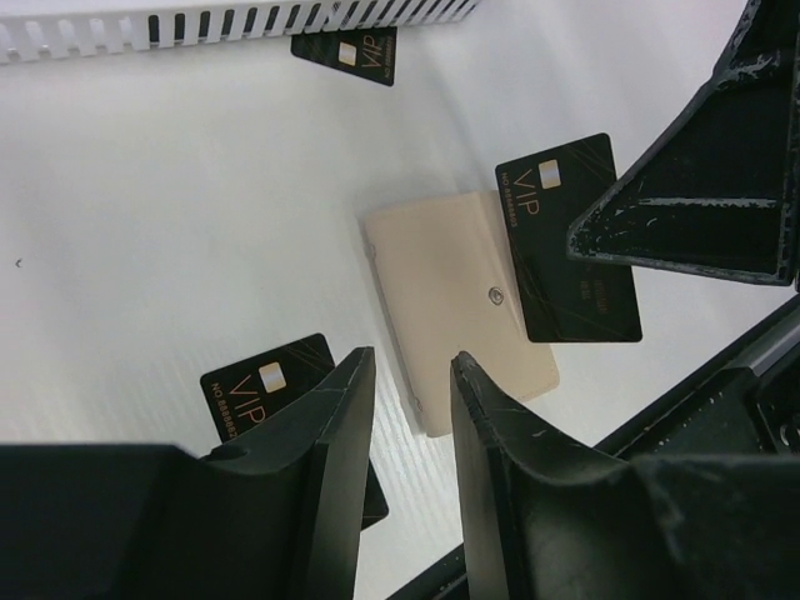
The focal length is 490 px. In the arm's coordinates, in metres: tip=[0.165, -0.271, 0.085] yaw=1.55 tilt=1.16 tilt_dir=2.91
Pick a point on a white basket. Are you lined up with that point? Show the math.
White basket: pixel (40, 30)
Where the gripper would land, going straight down: (338, 380)
Error right in the picture ≈ -0.120 m
Error up in the picture ≈ 0.116 m
Picture right, in the arm's axes = (cos(yaw), sin(yaw)) = (cos(1.55), sin(1.55)) = (0.021, 1.000)
Picture up, in the arm's axes = (-sin(yaw), cos(yaw)) = (-1.000, 0.021)
Move = error right × picture right + error up × picture up = -0.120 × (0.021, 1.000) + 0.116 × (-1.000, 0.021) = (-0.119, -0.118) m
Goal = tip + move = (0.165, -0.271) + (-0.119, -0.118) = (0.046, -0.389) m
Distance to move = √((-0.119)² + (-0.118)²) = 0.168 m
Lined up (within 0.02 m)? 0.168 ≥ 0.02, so no
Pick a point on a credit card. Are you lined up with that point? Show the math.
Credit card: pixel (573, 300)
Where the gripper would land, going straight down: (338, 380)
Error right in the picture ≈ 0.088 m
Error up in the picture ≈ 0.034 m
Picture right, in the arm's axes = (cos(yaw), sin(yaw)) = (cos(1.55), sin(1.55)) = (0.021, 1.000)
Picture up, in the arm's axes = (-sin(yaw), cos(yaw)) = (-1.000, 0.021)
Move = error right × picture right + error up × picture up = 0.088 × (0.021, 1.000) + 0.034 × (-1.000, 0.021) = (-0.032, 0.089) m
Goal = tip + move = (0.165, -0.271) + (-0.032, 0.089) = (0.133, -0.182) m
Distance to move = √((-0.032)² + 0.089²) = 0.095 m
Lined up (within 0.02 m)? 0.095 ≥ 0.02, so no
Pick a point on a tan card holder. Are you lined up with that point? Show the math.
Tan card holder: pixel (443, 256)
Where the gripper would land, going straight down: (338, 380)
Error right in the picture ≈ 0.042 m
Error up in the picture ≈ 0.057 m
Picture right, in the arm's axes = (cos(yaw), sin(yaw)) = (cos(1.55), sin(1.55)) = (0.021, 1.000)
Picture up, in the arm's axes = (-sin(yaw), cos(yaw)) = (-1.000, 0.021)
Move = error right × picture right + error up × picture up = 0.042 × (0.021, 1.000) + 0.057 × (-1.000, 0.021) = (-0.056, 0.043) m
Goal = tip + move = (0.165, -0.271) + (-0.056, 0.043) = (0.109, -0.228) m
Distance to move = √((-0.056)² + 0.043²) = 0.071 m
Lined up (within 0.02 m)? 0.071 ≥ 0.02, so no
